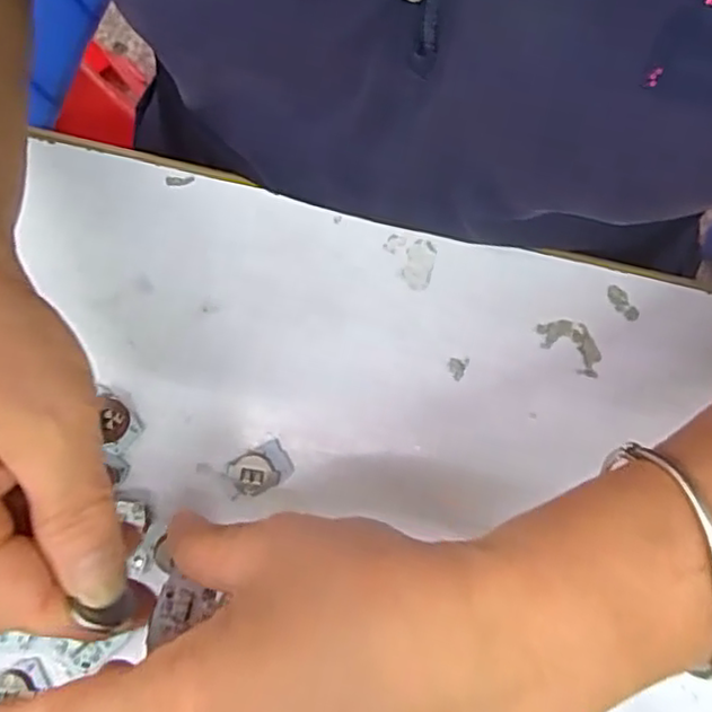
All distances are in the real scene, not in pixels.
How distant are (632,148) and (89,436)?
0.18 metres

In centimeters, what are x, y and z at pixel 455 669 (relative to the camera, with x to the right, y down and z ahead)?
(2.7, 7.8, 19.6)

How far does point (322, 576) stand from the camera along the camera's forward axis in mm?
203

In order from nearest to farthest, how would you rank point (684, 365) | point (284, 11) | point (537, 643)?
point (537, 643) → point (284, 11) → point (684, 365)

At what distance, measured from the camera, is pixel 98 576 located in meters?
0.23

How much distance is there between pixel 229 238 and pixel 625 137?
190 mm

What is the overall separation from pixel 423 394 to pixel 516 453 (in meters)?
0.05

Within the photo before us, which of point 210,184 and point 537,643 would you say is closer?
point 537,643

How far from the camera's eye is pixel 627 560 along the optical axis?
0.638ft

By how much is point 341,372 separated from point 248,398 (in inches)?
1.67

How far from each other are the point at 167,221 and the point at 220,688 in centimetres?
20.8

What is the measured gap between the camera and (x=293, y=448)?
12.70 inches

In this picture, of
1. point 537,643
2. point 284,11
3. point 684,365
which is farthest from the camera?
point 684,365

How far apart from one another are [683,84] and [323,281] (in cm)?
18.4

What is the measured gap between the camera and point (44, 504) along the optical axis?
22.1 centimetres

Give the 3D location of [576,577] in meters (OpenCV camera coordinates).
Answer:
(0.059, 0.056, 0.194)

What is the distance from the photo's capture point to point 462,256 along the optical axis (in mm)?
320

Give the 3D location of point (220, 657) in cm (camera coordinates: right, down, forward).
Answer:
(-3.3, 7.3, 19.5)

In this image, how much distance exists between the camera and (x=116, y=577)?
0.23 meters

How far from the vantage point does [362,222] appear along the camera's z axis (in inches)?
12.73

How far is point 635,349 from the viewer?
0.31 meters

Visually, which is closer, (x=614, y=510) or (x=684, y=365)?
(x=614, y=510)

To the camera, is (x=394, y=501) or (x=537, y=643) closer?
(x=537, y=643)
